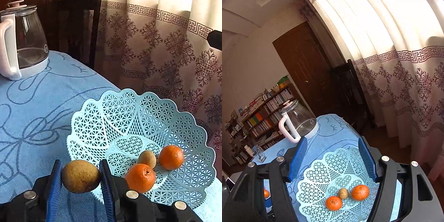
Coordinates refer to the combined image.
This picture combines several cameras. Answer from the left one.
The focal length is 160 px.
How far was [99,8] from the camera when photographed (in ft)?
3.134

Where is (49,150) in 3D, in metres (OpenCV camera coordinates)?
(-0.090, 0.058, 0.222)

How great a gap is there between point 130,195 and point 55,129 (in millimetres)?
207

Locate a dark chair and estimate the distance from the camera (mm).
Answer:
(74, 29), 1107 mm

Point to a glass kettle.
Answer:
[21,42]

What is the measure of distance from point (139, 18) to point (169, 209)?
0.881m

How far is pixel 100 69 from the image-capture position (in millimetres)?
1234

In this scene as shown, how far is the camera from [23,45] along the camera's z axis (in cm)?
33.0

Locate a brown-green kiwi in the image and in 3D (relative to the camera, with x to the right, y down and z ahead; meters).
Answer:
[80, 176], at (-0.018, 0.042, 0.095)

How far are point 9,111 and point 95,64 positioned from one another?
1052 mm

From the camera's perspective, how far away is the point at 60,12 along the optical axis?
3.499 feet

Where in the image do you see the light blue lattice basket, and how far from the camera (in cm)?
[103,113], 25.9 cm

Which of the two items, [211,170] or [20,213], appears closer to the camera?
[20,213]

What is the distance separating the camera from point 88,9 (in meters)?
0.976

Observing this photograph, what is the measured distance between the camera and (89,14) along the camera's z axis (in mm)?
1084

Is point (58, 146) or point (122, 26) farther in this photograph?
point (122, 26)

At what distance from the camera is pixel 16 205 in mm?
56

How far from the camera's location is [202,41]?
47.7cm

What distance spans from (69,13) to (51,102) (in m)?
1.052

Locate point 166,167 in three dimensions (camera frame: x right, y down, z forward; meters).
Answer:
(0.082, 0.078, 0.212)

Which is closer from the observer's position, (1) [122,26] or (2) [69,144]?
(2) [69,144]
